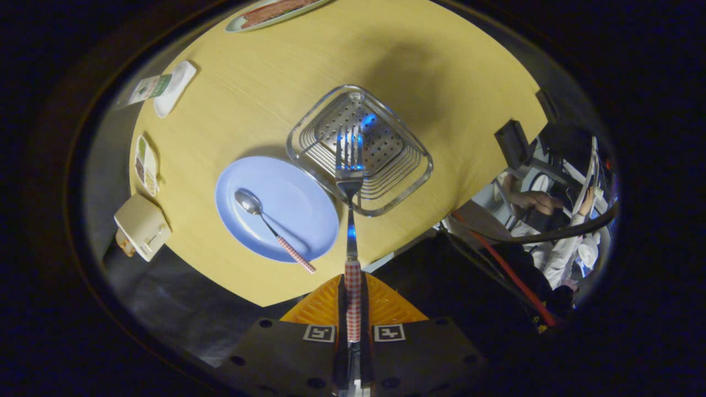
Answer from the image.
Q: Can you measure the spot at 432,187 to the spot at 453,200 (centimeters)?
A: 4.6 cm
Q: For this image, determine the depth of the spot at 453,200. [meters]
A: 0.233 m
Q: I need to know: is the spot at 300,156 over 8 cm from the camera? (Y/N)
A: Y
